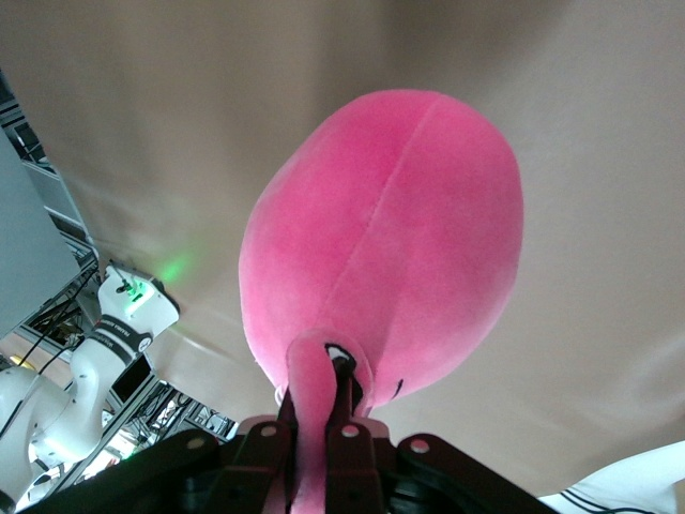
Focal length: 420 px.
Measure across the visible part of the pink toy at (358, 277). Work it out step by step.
Actual span: about 15.6 cm
Edges: (267, 375), (497, 130)
Apparent span = sqrt((497 - 267)^2 + (375 - 130)^2) = 336 px
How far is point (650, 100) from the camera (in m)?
0.323
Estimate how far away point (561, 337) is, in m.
0.544
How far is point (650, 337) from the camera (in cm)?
47.9
